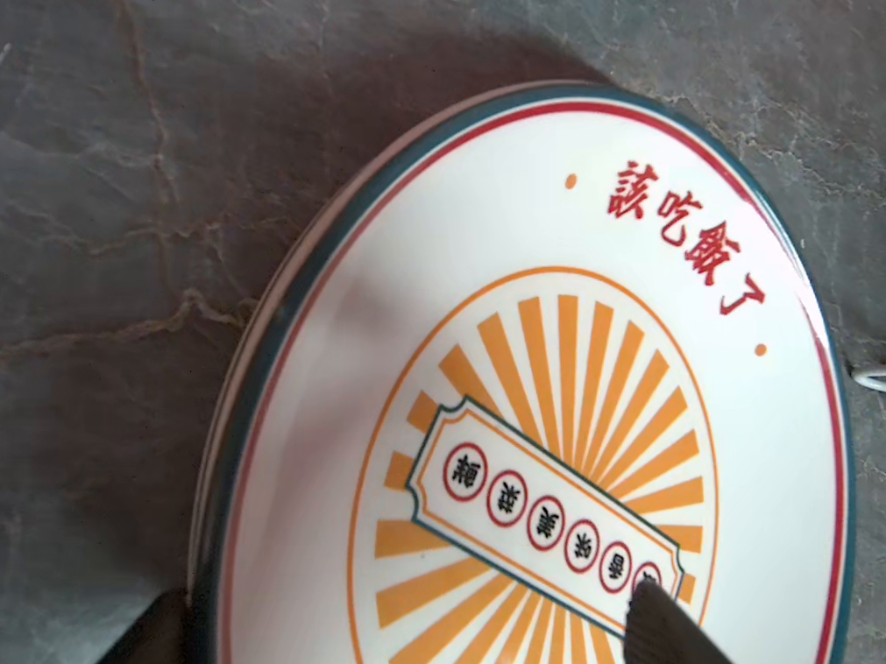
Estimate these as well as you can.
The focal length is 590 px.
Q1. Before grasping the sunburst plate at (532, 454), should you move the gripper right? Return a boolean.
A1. true

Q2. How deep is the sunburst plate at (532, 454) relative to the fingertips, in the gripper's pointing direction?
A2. 2.2 inches

